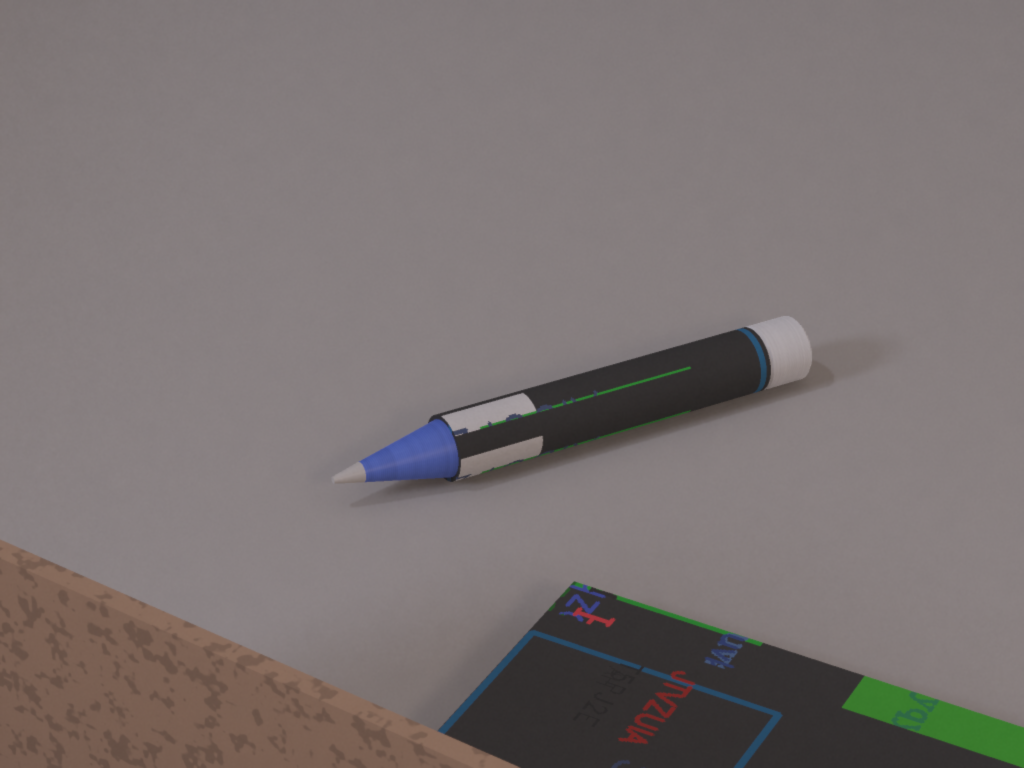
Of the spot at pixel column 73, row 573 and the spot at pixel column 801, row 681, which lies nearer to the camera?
The spot at pixel column 73, row 573.
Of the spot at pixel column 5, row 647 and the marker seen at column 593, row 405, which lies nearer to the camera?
The spot at pixel column 5, row 647.
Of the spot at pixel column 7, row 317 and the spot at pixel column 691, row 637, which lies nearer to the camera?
The spot at pixel column 691, row 637.
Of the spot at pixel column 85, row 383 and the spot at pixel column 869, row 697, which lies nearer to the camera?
The spot at pixel column 869, row 697.
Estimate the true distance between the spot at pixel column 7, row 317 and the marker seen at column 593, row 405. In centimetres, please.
17.6cm.
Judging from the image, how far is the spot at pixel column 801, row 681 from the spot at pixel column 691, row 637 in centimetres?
2.9cm.
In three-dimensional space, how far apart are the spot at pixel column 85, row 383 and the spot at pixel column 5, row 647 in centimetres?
28.0cm.
